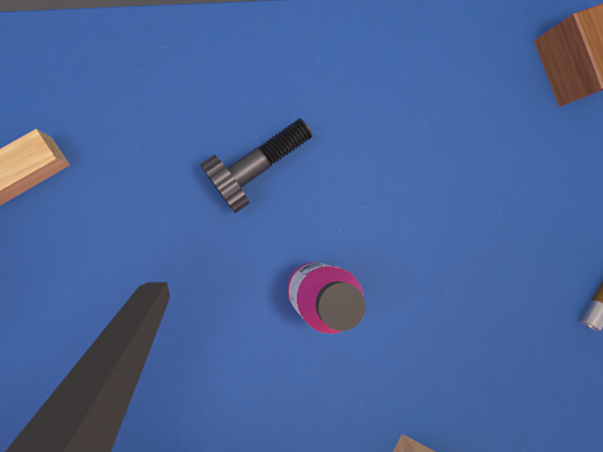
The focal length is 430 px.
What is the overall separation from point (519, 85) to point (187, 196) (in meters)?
0.328

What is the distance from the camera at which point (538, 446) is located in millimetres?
398

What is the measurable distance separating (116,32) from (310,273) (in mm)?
260

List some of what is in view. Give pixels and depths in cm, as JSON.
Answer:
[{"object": "bolt", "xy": [253, 164], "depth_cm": 33.8}, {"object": "bottle", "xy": [326, 297], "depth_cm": 26.7}, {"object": "block", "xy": [28, 163], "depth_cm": 32.0}]

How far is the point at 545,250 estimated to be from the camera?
0.407m

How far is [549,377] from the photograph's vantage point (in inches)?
15.83

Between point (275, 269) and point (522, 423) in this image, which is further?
point (522, 423)

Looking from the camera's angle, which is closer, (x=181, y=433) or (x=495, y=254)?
(x=181, y=433)

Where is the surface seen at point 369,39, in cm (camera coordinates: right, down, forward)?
(6.2, -17.1, 39.1)

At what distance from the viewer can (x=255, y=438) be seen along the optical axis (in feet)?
1.189

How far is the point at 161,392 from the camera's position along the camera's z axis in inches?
13.91

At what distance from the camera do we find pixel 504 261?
0.400 m

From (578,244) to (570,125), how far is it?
4.54 inches

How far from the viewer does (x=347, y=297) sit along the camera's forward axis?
26.9 cm

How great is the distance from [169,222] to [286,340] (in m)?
0.142

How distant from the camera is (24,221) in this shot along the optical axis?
34.4cm

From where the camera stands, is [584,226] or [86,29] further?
[584,226]

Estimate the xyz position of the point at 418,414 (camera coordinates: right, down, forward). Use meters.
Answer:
(0.105, 0.169, 0.383)
